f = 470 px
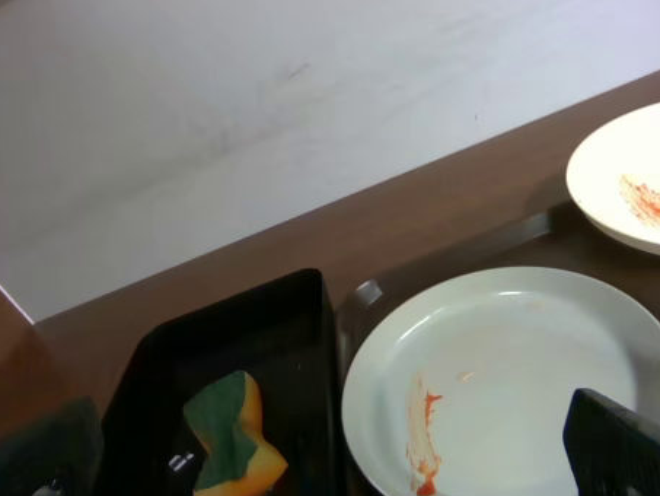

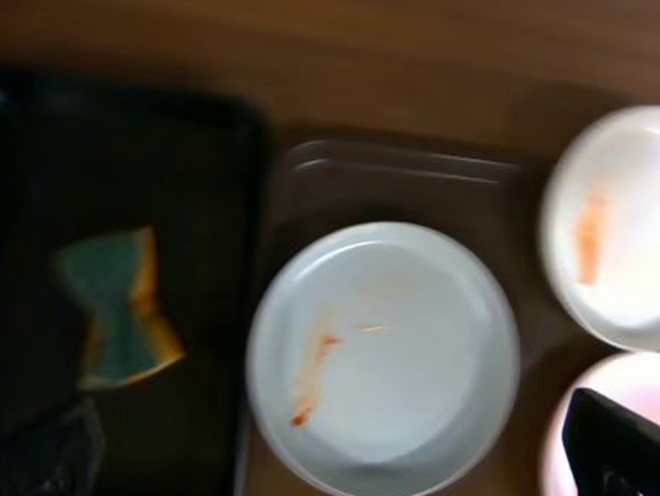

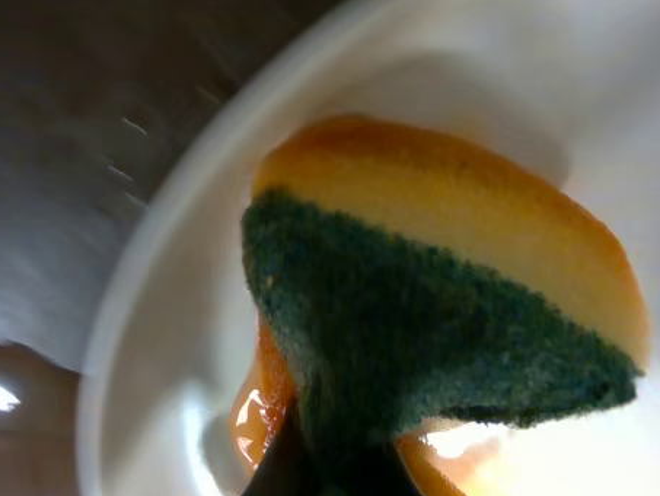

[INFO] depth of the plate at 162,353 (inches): 4
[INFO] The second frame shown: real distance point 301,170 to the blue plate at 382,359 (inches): 6
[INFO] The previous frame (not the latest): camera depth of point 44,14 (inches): 13
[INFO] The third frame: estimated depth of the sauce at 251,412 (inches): 4
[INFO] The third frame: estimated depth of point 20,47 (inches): 3
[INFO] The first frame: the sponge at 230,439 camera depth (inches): 12
